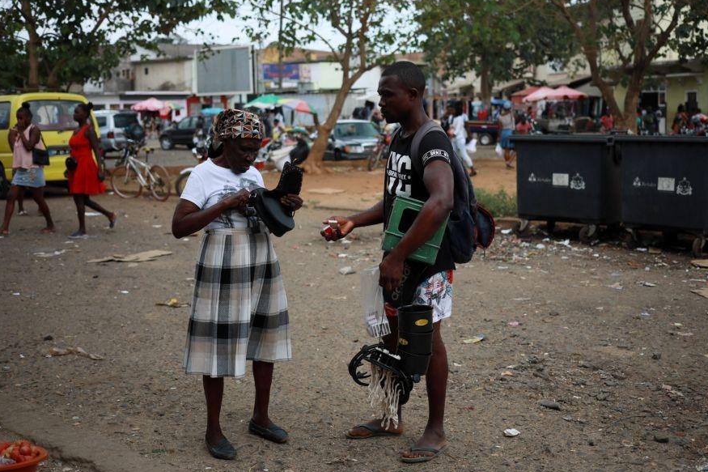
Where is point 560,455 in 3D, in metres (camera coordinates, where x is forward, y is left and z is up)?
(4.04, -0.96, -1.02)

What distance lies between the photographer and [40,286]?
322 inches

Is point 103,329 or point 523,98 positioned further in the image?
point 523,98

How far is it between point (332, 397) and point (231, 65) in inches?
1931

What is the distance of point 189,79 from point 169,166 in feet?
138

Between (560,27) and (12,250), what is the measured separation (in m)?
26.3

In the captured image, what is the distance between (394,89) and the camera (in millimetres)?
3811

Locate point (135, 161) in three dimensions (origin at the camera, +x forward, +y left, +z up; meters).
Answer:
(15.43, 3.88, 1.32)

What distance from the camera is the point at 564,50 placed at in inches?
1728

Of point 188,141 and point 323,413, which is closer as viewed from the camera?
point 323,413

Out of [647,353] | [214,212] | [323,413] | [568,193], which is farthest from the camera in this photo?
[568,193]

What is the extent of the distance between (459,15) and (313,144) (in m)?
5.01

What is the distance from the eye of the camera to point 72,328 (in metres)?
6.63

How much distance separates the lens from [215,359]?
3.91m

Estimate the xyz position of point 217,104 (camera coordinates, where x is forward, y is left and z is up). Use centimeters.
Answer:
(5703, 900, 868)

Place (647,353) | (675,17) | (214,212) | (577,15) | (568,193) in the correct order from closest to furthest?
(214,212), (647,353), (568,193), (675,17), (577,15)

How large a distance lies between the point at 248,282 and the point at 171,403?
4.21 feet

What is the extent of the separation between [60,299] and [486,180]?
12979 millimetres

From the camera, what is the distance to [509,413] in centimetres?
463

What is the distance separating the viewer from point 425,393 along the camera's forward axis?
197 inches

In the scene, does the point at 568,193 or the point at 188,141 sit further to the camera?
the point at 188,141

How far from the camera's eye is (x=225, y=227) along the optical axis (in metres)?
3.92

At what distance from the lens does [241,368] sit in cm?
392
